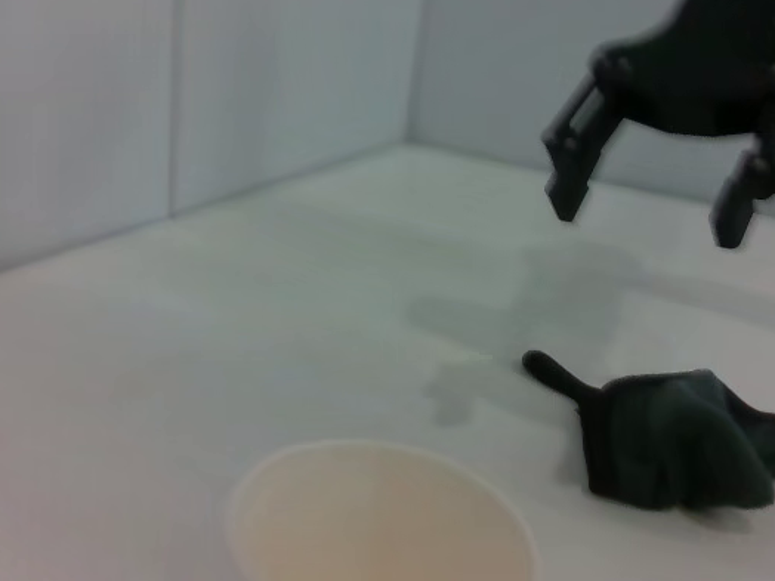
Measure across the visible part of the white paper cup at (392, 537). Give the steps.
Physical size ~ 11.5 cm
Endpoints: (227, 537), (530, 537)
Size in pixels = 530 - 227 = 303 px
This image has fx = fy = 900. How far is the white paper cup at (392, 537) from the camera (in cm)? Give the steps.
Depth = focal length * physical size / size in pixels = 900 * 11.5 / 303 = 34.2 cm
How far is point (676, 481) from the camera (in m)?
0.37
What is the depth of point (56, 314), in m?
0.48
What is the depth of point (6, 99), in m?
0.50
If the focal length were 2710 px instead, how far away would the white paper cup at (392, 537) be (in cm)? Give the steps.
Depth = focal length * physical size / size in pixels = 2710 * 11.5 / 303 = 102.9 cm
